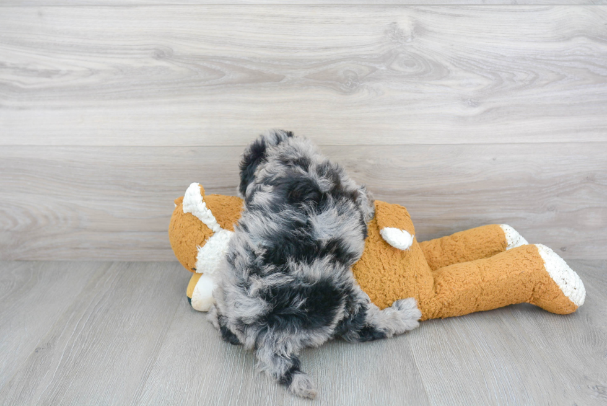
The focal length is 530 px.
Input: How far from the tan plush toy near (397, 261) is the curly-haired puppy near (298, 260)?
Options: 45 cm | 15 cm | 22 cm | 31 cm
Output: 15 cm
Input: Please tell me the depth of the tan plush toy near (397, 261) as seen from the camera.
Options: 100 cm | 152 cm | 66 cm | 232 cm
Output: 66 cm
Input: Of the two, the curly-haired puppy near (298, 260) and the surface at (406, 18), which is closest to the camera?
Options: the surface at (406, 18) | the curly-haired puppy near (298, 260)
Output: the curly-haired puppy near (298, 260)
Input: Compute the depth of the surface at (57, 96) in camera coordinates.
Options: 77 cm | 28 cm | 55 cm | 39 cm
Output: 77 cm
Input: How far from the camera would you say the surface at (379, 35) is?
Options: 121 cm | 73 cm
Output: 73 cm
